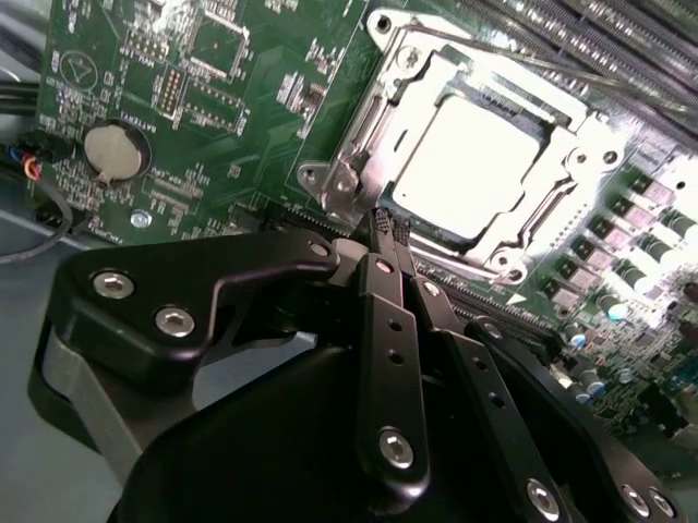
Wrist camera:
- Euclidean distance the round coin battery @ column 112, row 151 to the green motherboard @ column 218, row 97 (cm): 4
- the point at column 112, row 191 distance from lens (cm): 16
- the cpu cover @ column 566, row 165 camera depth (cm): 15
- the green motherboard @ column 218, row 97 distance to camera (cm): 15
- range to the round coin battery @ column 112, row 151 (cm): 15
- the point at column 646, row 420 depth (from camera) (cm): 21
